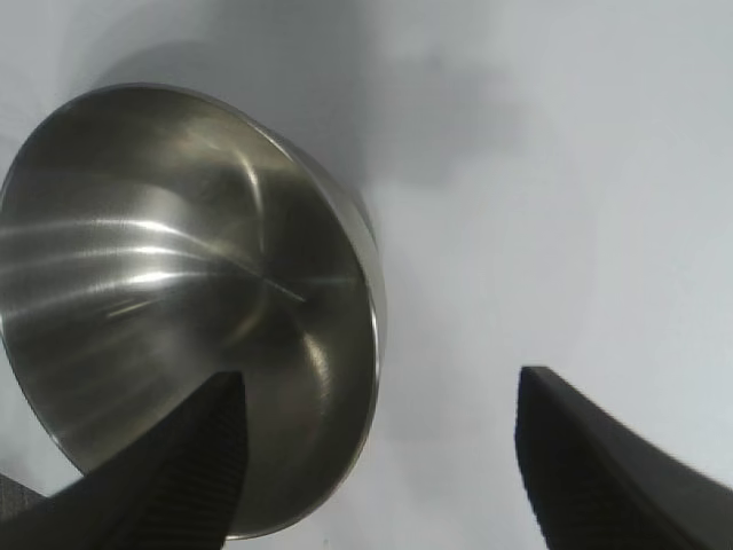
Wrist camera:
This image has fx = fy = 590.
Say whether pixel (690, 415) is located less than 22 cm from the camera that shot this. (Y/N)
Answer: N
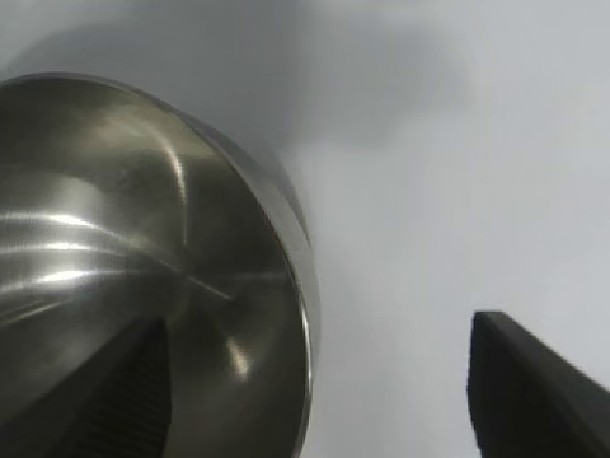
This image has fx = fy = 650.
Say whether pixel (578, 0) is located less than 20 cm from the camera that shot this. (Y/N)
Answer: N
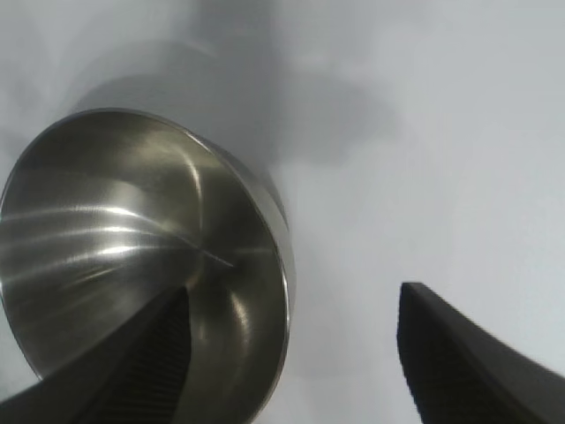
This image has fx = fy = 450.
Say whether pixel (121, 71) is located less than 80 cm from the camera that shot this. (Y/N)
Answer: Y
